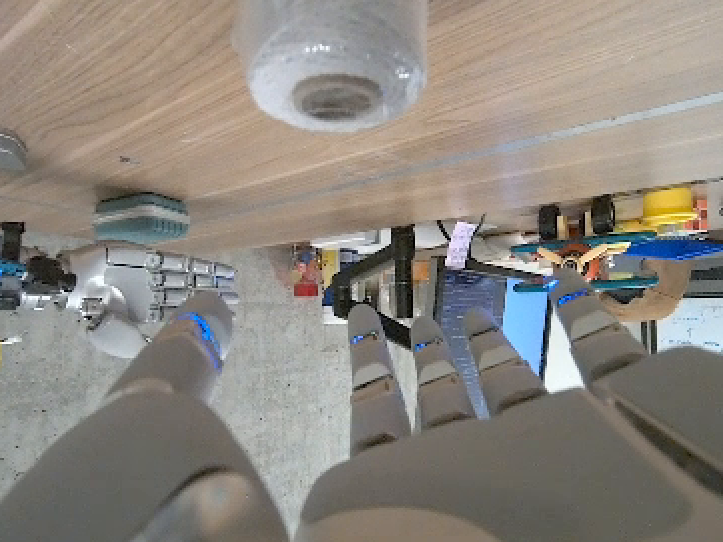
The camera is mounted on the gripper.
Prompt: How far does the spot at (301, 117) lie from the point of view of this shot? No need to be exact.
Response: 14 centimeters.

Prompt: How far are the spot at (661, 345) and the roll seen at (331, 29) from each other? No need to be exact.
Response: 216 centimeters.

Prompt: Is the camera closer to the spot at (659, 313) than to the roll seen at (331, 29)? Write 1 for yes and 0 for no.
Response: 0

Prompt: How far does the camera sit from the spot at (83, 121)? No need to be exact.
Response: 38 centimeters.

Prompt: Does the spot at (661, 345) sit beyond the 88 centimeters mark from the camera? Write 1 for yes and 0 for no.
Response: 1

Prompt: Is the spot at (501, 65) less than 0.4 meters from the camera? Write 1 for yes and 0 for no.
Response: 1

